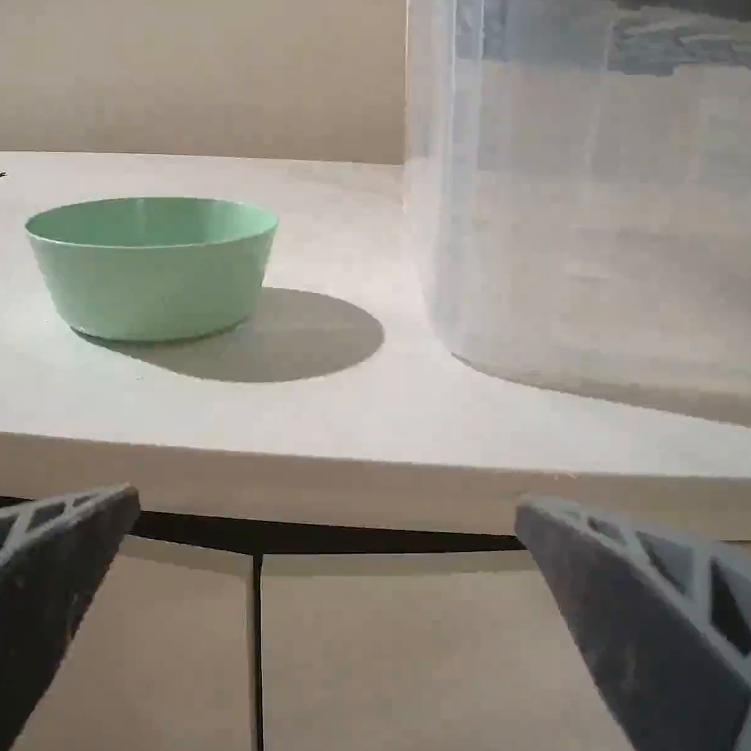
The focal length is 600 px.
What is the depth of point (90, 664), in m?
0.201
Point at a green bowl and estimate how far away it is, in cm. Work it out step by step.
Position in the image: (142, 266)
Endpoints: (39, 269), (264, 269)
Size in pixels = 264 - 39 = 225 px
Real size ≈ 9.7 cm
Distance from the camera = focal length · real size / size in pixels = 600 · 9.7 / 225 = 25.9 cm
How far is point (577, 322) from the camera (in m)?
0.237
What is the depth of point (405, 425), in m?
0.208
